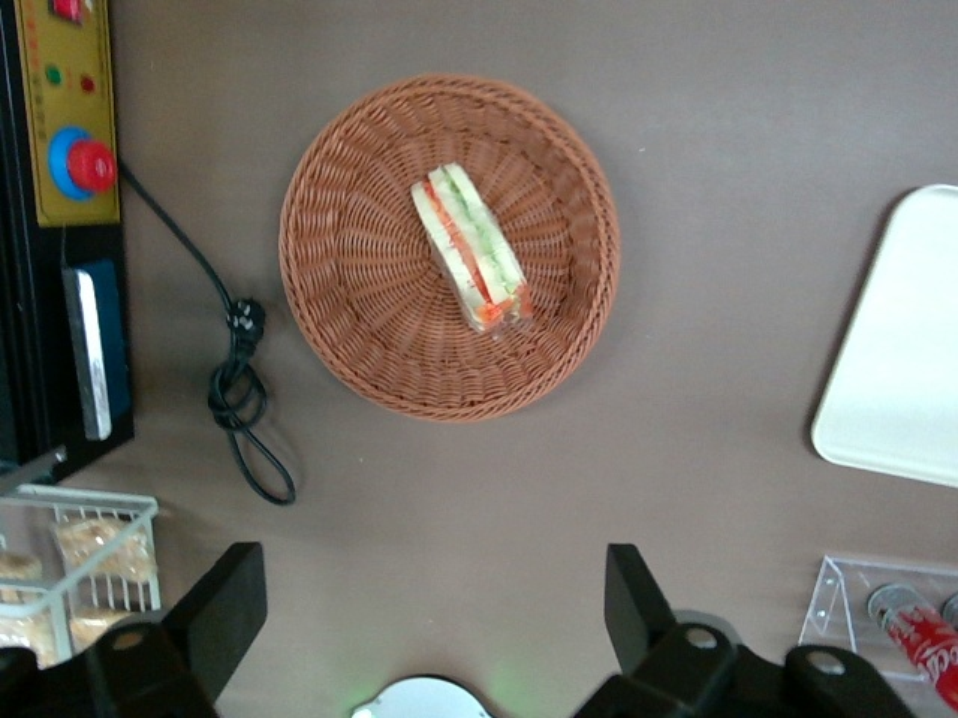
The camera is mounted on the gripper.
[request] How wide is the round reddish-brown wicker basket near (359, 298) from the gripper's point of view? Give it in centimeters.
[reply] 29.3 cm
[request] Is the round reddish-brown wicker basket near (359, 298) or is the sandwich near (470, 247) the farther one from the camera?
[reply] the round reddish-brown wicker basket
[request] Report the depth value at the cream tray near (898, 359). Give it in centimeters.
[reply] 53.7 cm
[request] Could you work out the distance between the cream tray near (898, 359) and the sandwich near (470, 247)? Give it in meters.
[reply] 0.415 m
